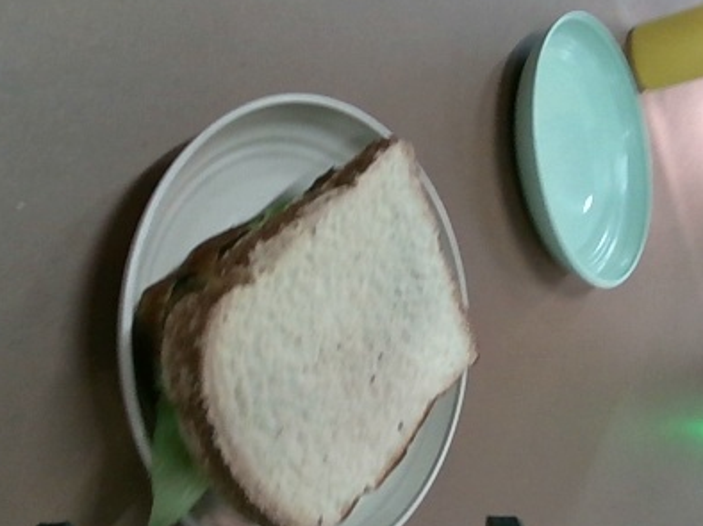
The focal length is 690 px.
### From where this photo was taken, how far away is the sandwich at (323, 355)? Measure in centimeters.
24.0 centimeters, roughly.

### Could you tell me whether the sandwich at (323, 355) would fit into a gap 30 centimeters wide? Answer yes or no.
yes

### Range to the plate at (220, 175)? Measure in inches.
I'd say 11.3 inches.

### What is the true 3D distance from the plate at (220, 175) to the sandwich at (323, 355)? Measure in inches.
Somewhere around 3.7 inches.

